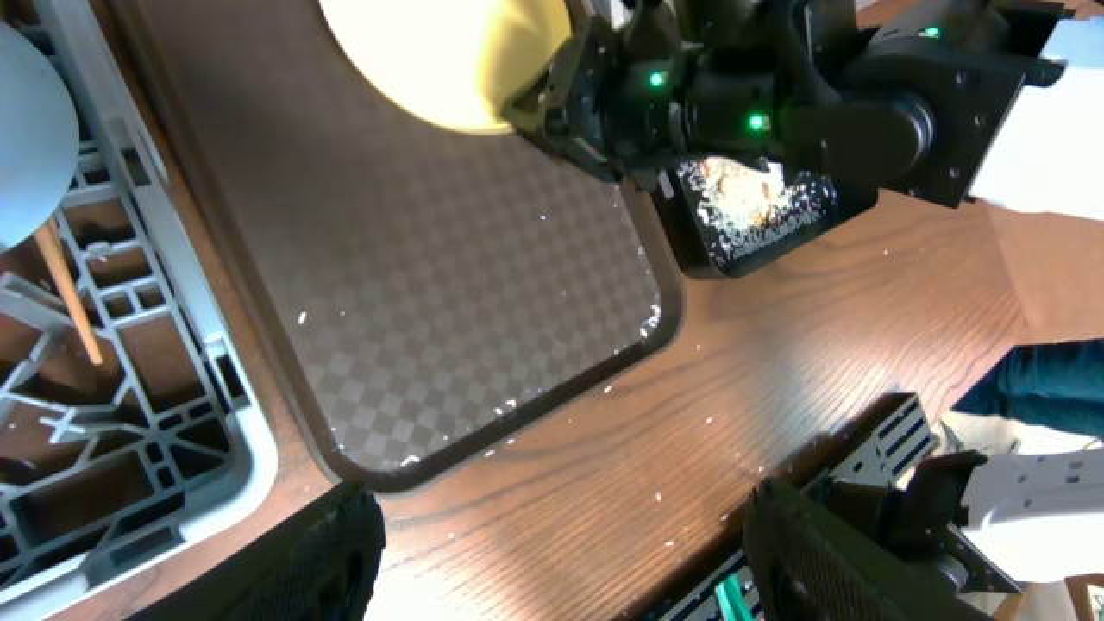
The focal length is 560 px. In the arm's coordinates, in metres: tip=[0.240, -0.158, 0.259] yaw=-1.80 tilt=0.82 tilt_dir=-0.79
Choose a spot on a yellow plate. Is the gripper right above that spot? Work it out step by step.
Yellow plate: at (445, 52)
Where the gripper would land: (322, 453)
Offset right in the picture ≈ 0.054 m
Offset up in the picture ≈ 0.273 m
Picture right, in the arm's axes = (cos(yaw), sin(yaw)) = (cos(-1.80), sin(-1.80)) = (-0.227, -0.974)
Picture up, in the arm's axes = (-sin(yaw), cos(yaw)) = (0.974, -0.227)
Move = offset right × picture right + offset up × picture up = 0.054 × (-0.227, -0.974) + 0.273 × (0.974, -0.227) = (0.254, -0.115) m
Target = tip + move = (0.240, -0.158) + (0.254, -0.115) = (0.494, -0.273) m
Distance to move = √(0.254² + (-0.115)²) = 0.279 m
Lined up (within 0.02 m)? 0.279 ≥ 0.02, so no
